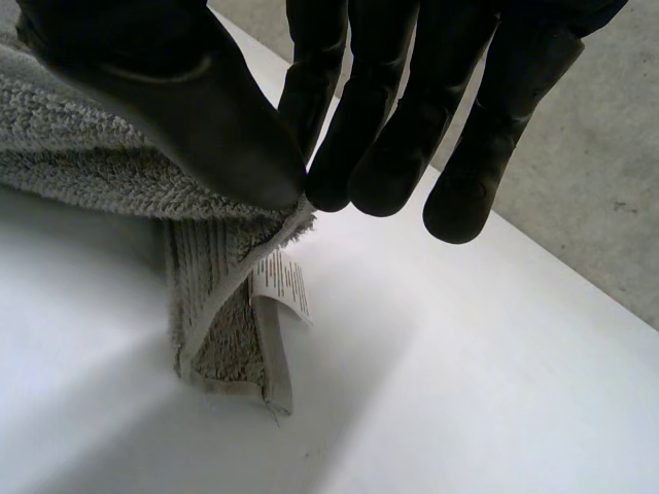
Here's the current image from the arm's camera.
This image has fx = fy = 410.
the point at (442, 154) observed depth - 0.650 meters
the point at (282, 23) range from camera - 0.734 meters
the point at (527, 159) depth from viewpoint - 0.591 meters
